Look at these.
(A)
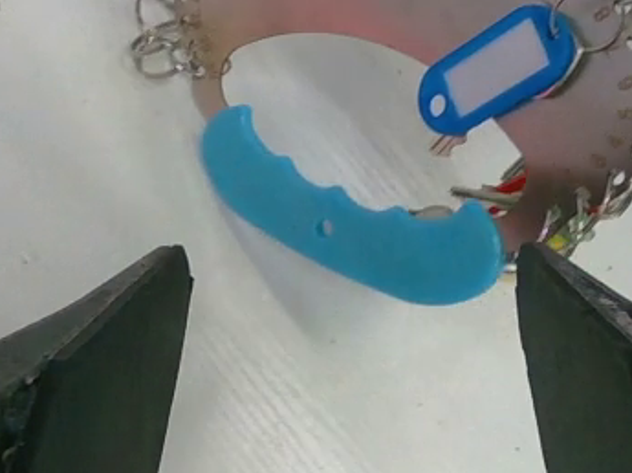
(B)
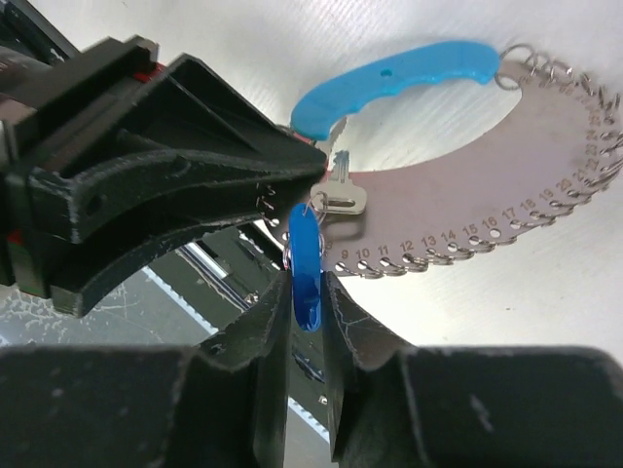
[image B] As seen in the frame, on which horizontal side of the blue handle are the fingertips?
left
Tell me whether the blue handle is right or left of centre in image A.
right
